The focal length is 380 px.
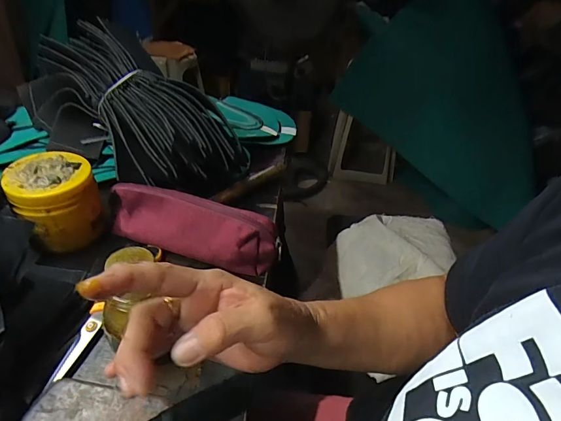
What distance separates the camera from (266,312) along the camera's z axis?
237 mm

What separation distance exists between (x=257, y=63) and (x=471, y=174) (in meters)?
1.45

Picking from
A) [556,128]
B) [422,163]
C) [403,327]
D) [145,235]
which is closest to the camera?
[403,327]

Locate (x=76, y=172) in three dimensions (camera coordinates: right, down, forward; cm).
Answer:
(-24.4, -4.6, 45.0)

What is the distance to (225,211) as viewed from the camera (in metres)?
0.45

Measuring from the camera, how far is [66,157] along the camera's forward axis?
471 mm

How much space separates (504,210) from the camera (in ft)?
5.34

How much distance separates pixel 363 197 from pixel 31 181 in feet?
5.16

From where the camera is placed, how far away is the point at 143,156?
51.4cm

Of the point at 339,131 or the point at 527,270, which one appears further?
the point at 339,131

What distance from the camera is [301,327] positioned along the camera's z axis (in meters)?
0.28

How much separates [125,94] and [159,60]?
136.1cm

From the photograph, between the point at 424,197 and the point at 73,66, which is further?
the point at 424,197

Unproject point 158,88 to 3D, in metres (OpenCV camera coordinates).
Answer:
(-0.183, -0.183, 0.562)

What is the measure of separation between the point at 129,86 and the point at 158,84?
0.05 m

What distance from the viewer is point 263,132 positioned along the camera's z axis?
69.9cm

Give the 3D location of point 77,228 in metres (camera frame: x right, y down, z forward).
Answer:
(-0.247, 0.022, 0.456)

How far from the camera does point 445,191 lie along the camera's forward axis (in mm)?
1795

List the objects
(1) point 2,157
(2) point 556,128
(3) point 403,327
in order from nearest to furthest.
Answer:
1. (3) point 403,327
2. (1) point 2,157
3. (2) point 556,128

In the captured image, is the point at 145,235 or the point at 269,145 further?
the point at 269,145

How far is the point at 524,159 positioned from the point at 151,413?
178.2 cm

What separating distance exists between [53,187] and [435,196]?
1704mm

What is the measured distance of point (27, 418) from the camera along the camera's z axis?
0.997 feet
